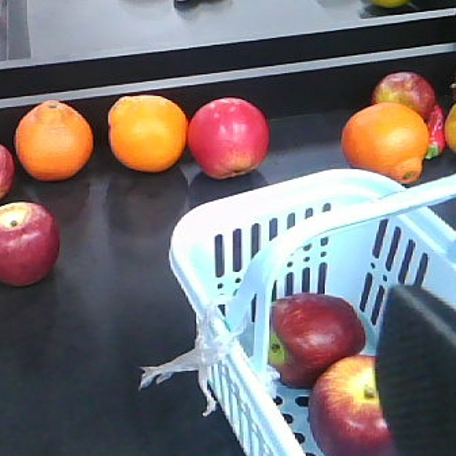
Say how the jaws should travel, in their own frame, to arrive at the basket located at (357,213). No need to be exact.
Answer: It's 10 cm right, 8 cm down and 22 cm forward.
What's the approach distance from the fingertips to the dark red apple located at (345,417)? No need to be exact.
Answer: About 26 cm along the axis.
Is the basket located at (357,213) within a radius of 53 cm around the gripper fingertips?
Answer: yes
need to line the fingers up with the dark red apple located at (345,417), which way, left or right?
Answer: Right!
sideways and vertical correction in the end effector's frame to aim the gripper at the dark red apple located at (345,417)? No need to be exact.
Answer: Move 12 cm right and 26 cm down.
